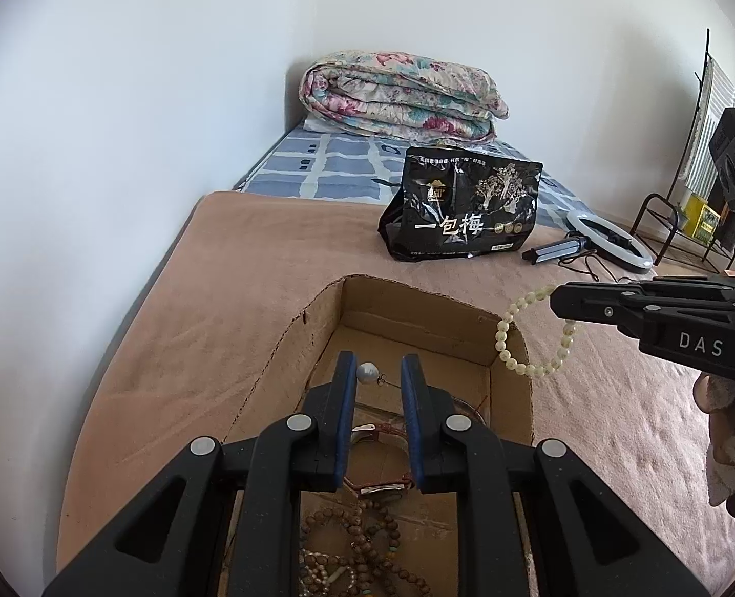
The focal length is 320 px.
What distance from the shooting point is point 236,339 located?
0.281 meters

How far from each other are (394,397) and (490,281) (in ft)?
0.769

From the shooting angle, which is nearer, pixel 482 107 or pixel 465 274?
pixel 465 274

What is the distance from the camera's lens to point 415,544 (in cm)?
16.3

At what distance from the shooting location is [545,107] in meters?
1.288

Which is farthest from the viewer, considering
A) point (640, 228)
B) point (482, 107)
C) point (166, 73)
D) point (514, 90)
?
point (640, 228)

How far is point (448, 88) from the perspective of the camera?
860mm

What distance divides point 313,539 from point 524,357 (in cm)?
20.3

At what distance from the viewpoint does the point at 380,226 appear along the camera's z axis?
0.445 meters

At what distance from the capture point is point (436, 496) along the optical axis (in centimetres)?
19.1

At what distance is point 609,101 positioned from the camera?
1.181 metres

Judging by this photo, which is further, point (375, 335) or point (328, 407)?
point (375, 335)

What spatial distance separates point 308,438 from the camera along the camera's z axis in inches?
2.85

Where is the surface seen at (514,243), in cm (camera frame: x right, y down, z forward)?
(23.2, -8.5, 45.6)

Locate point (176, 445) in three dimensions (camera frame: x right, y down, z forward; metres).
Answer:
(-0.147, 0.115, 0.192)

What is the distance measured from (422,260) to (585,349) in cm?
24.9

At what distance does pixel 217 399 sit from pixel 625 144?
7.728 feet

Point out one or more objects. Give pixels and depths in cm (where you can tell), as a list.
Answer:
- pale bead bracelet [534,336]
- watch [380,487]: 17.4 cm
- pearl earring [369,371]: 14.8 cm
